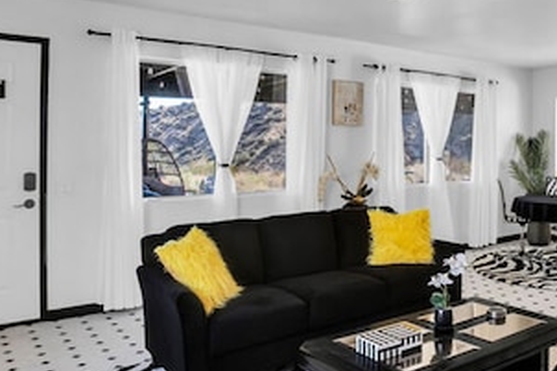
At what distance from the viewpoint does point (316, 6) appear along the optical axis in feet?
15.0

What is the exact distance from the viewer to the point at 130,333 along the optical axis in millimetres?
4567

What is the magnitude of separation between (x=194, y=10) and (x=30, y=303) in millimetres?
2648

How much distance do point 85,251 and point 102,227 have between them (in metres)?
0.22

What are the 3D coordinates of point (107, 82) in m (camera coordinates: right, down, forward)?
(-1.34, -0.86, 4.96)

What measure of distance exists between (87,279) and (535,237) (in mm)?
5114

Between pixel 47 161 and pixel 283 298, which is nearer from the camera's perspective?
pixel 283 298

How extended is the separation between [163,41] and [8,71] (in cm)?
115

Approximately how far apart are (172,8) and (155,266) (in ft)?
7.74

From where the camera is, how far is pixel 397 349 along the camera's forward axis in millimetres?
2721

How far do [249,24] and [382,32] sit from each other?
129cm

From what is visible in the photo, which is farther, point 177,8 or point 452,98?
point 452,98

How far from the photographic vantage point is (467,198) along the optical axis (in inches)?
280

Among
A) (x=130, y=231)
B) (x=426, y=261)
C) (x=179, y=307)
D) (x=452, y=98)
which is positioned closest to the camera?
(x=179, y=307)

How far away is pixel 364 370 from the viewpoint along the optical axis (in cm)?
259

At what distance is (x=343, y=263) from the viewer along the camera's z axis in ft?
14.4

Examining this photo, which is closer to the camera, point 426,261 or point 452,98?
point 426,261

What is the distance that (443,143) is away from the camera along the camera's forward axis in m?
6.75

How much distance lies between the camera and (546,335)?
2.83 meters

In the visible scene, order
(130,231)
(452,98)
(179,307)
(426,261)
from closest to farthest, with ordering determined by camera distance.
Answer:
(179,307) < (426,261) < (130,231) < (452,98)

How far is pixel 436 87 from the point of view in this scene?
21.8ft

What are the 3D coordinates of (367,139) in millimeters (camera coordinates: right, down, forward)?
(1022, -521, 6234)

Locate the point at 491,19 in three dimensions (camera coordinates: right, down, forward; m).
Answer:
(1.86, -1.46, 4.60)
